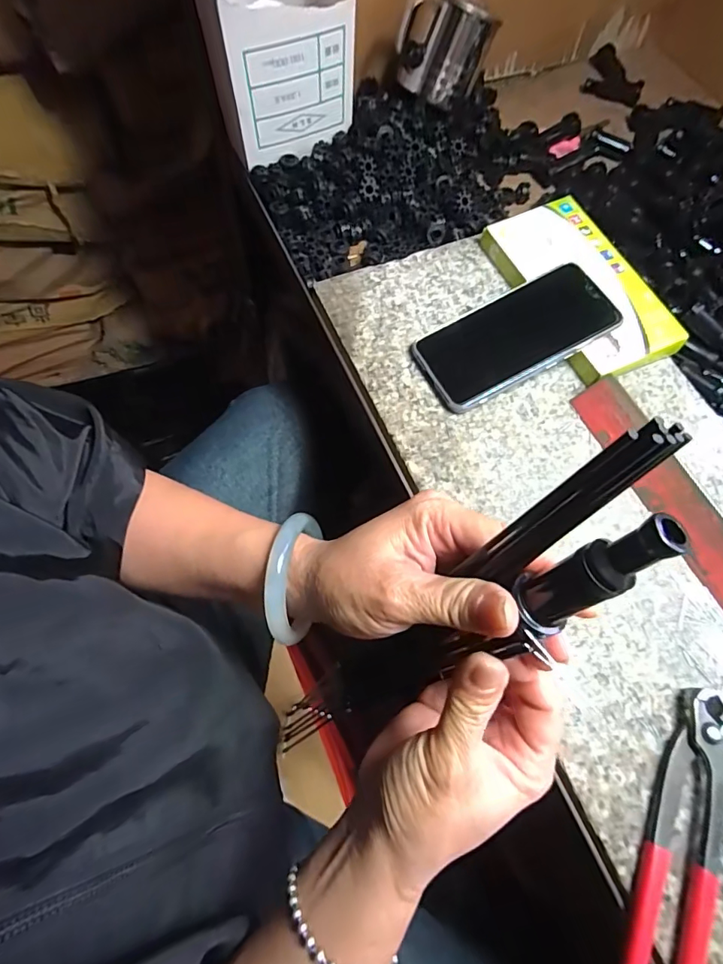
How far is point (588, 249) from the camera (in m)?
0.409
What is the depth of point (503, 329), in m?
0.386
